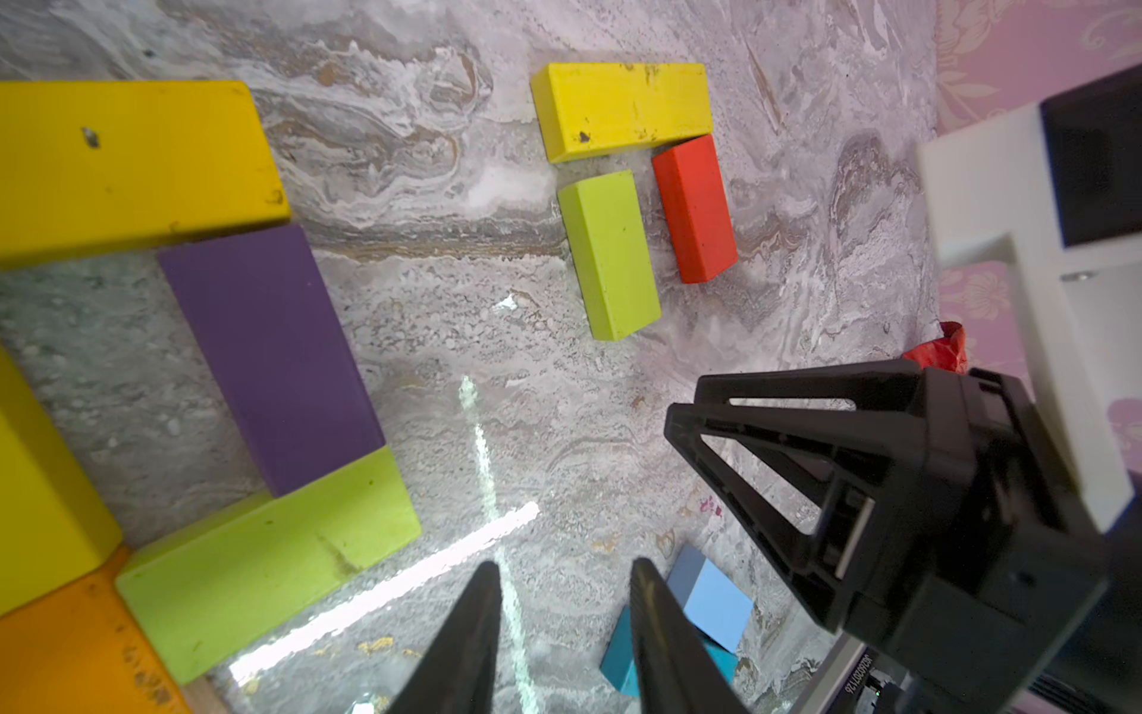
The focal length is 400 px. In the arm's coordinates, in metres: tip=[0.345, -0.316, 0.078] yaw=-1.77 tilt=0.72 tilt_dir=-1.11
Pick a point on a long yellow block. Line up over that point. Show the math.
Long yellow block: pixel (137, 165)
Where the gripper would land: (467, 491)
Error right in the picture ~ -0.078 m
Error up in the picture ~ 0.089 m
Picture right, in the arm's axes = (cos(yaw), sin(yaw)) = (cos(-1.77), sin(-1.77)) = (-0.198, -0.980)
Picture up, in the arm's axes = (-sin(yaw), cos(yaw)) = (0.980, -0.198)
Move = error right * picture right + error up * picture up = -0.078 * (-0.198, -0.980) + 0.089 * (0.980, -0.198) = (0.103, 0.059) m
Goal = tip + move = (0.345, -0.316) + (0.103, 0.059) = (0.448, -0.257) m
Distance to move = sqrt(0.103**2 + 0.059**2) = 0.119 m
Lined up before moving (within 0.02 m)? 0.119 >= 0.02, so no
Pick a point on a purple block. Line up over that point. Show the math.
Purple block: pixel (247, 286)
Where the gripper would land: (467, 491)
Error right in the picture ~ -0.060 m
Error up in the picture ~ 0.065 m
Picture right, in the arm's axes = (cos(yaw), sin(yaw)) = (cos(-1.77), sin(-1.77)) = (-0.198, -0.980)
Picture up, in the arm's axes = (-sin(yaw), cos(yaw)) = (0.980, -0.198)
Move = error right * picture right + error up * picture up = -0.060 * (-0.198, -0.980) + 0.065 * (0.980, -0.198) = (0.076, 0.046) m
Goal = tip + move = (0.345, -0.316) + (0.076, 0.046) = (0.421, -0.270) m
Distance to move = sqrt(0.076**2 + 0.046**2) = 0.089 m
Lined up before moving (within 0.02 m)? 0.089 >= 0.02, so no
